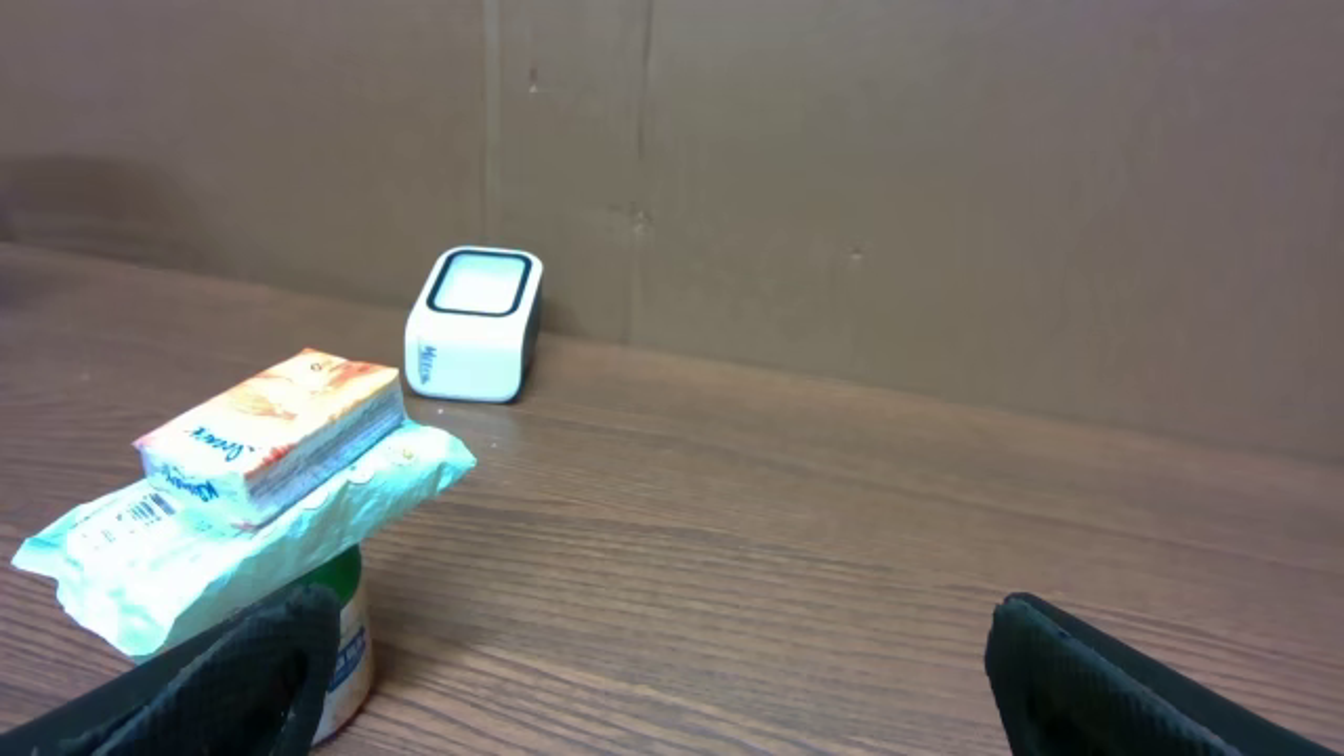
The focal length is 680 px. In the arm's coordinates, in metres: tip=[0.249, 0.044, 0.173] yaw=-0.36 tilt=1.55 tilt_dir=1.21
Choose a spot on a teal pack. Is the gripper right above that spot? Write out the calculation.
Teal pack: pixel (156, 570)
Where the gripper would land: below the image
Offset right in the image ≈ -0.148 m
Offset up in the image ≈ 0.087 m
Image right, in the arm's axes = (cos(yaw), sin(yaw)) = (cos(-0.36), sin(-0.36)) = (0.936, -0.352)
Image up, in the arm's axes = (-sin(yaw), cos(yaw)) = (0.352, 0.936)
Move = offset right · image right + offset up · image up = -0.148 · (0.936, -0.352) + 0.087 · (0.352, 0.936) = (-0.108, 0.134) m
New position = tip + move = (0.249, 0.044) + (-0.108, 0.134) = (0.141, 0.178) m
Length of the move = √((-0.108)² + 0.134²) = 0.172 m
Lined up (within 0.02 m)? 0.172 ≥ 0.02, so no
